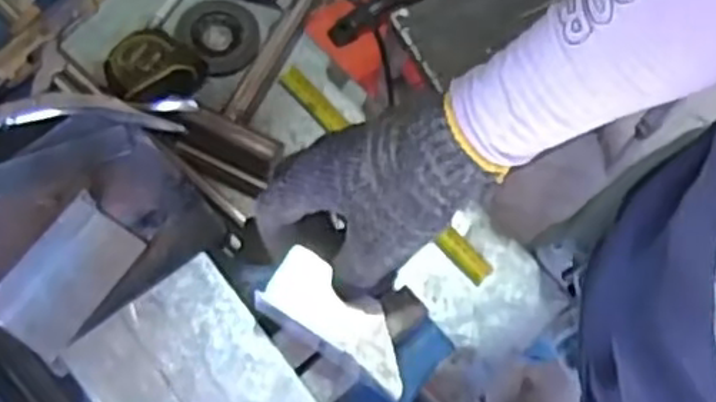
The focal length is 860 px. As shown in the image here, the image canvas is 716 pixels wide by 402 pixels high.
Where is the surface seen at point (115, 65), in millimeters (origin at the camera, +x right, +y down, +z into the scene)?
(-234, -131, 817)

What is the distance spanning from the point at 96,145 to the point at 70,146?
1.9cm

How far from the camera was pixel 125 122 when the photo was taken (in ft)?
2.07

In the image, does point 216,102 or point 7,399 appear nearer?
point 7,399

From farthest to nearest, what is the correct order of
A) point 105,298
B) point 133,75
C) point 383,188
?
point 133,75 → point 105,298 → point 383,188

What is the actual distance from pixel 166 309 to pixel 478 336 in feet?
1.17

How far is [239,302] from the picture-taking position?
0.52 metres

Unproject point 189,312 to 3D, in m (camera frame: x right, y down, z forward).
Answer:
(-0.101, 0.066, 0.518)

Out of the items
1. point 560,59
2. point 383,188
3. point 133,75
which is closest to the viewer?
point 560,59

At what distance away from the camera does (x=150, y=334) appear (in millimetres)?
511

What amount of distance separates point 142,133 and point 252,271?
6.45 inches

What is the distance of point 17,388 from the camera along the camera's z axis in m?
0.70

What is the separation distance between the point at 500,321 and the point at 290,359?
332 millimetres

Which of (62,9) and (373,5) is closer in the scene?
(62,9)

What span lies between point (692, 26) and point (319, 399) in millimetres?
288

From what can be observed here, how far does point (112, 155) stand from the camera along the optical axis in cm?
63.1

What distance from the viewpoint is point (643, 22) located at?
1.311 ft

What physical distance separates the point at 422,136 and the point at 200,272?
0.542ft

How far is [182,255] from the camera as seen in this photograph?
2.019 feet

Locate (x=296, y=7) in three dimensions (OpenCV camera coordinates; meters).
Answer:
(-0.063, -0.198, 0.870)

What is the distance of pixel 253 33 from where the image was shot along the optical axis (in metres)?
0.89

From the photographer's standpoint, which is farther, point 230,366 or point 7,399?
point 7,399

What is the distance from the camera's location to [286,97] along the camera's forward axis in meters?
0.87
